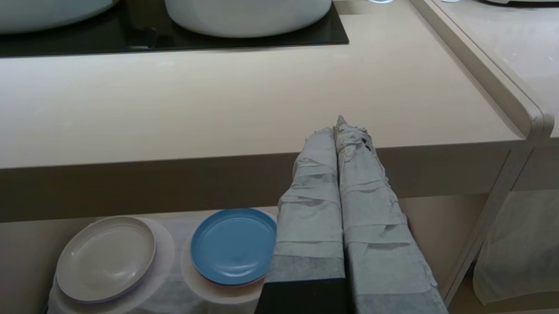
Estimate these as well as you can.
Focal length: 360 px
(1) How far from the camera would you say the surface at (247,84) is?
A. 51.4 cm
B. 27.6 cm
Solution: A
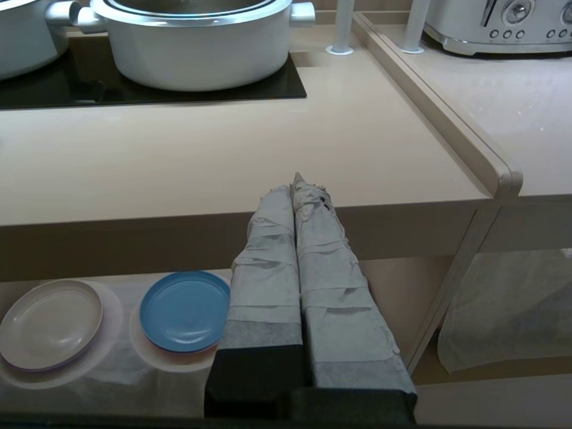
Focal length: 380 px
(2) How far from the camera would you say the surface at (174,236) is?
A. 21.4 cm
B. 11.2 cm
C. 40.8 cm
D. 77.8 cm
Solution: C
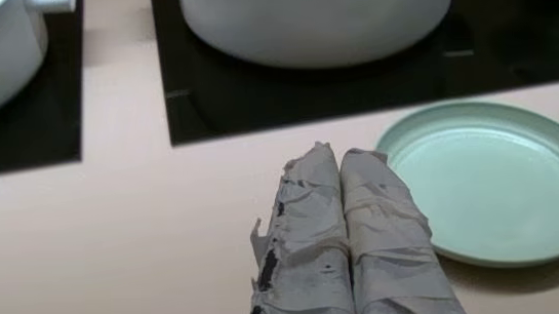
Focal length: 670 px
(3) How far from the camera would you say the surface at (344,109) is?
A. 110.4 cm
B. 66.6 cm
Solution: B
